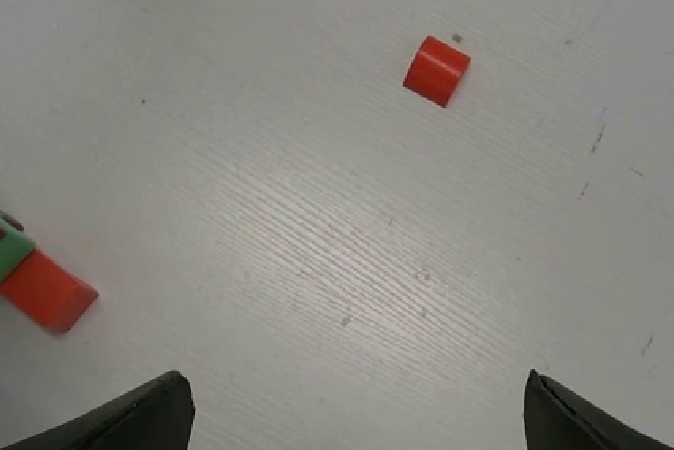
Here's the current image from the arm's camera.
To get my fingers lined up with the green block located at x=11, y=257, which way and how far do I move sideways? Tell me briefly.
Best guess: 19.1 cm to the left.

Give the along-axis distance from the fingertip plane to the green block located at x=11, y=257. Tell me briefly.
Around 14.7 cm forward.

